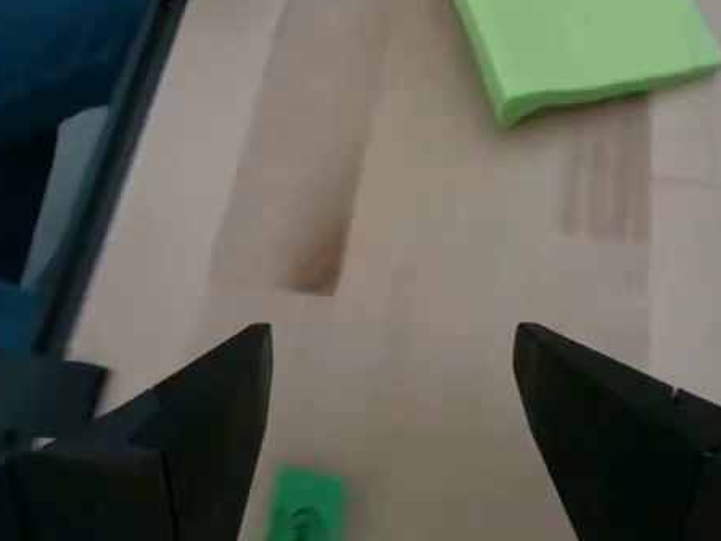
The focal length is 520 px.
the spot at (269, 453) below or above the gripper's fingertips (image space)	below
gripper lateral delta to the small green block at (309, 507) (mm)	19 left
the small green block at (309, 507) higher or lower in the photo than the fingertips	lower
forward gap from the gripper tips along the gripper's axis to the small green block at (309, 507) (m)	0.017
